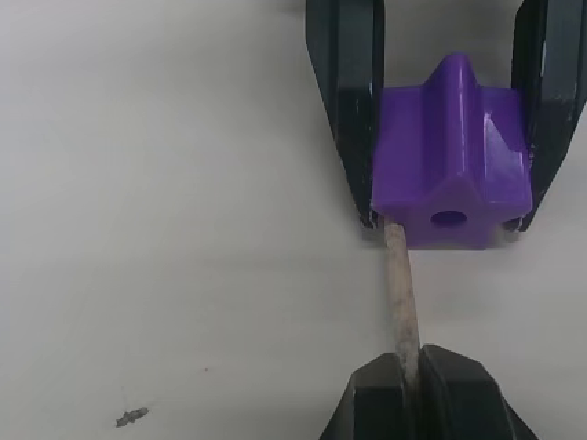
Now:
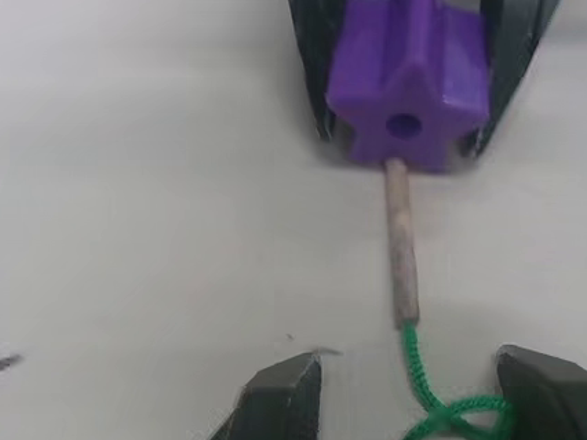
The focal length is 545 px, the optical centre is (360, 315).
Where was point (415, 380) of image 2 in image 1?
moved
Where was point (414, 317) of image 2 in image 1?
moved
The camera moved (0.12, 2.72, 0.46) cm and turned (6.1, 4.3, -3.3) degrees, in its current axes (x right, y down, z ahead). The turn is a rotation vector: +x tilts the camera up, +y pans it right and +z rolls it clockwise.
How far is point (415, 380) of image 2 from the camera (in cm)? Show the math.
Same point in image 1: it moved, so can't triangulate
Depth ~ 10.1 cm
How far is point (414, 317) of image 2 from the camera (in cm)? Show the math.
Same point in image 1: it moved, so can't triangulate
Depth ~ 10.4 cm
